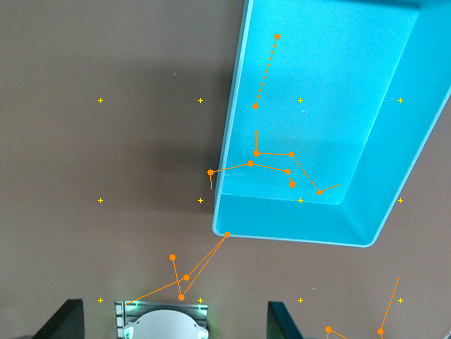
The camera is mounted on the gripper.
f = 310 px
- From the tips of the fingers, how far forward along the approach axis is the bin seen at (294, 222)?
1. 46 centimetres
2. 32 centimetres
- 2
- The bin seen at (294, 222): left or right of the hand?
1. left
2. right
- 2
